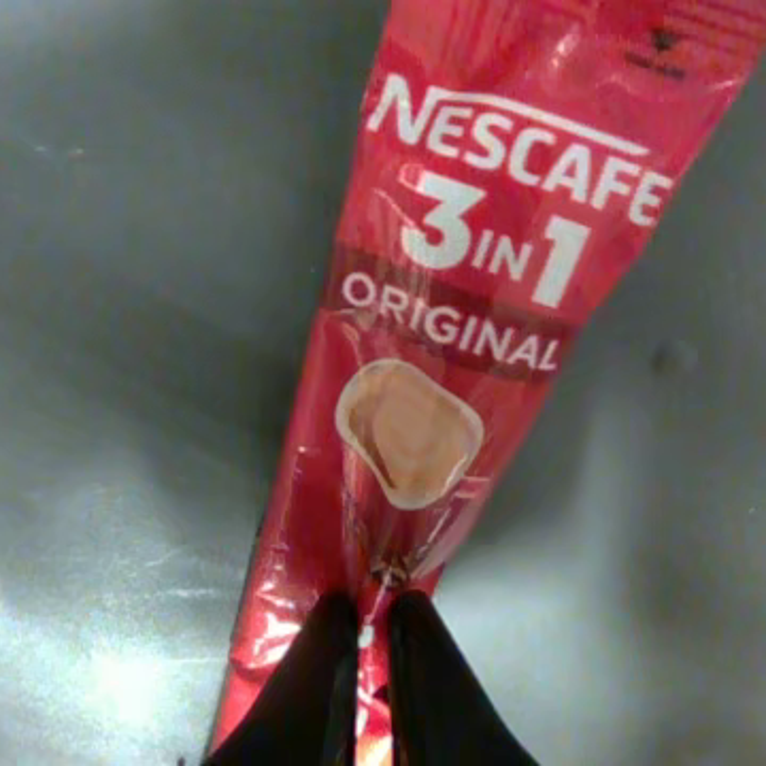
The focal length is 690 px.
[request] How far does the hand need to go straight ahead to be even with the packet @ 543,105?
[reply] 5 mm
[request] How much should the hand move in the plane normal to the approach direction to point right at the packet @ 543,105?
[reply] right 19 mm, up 67 mm
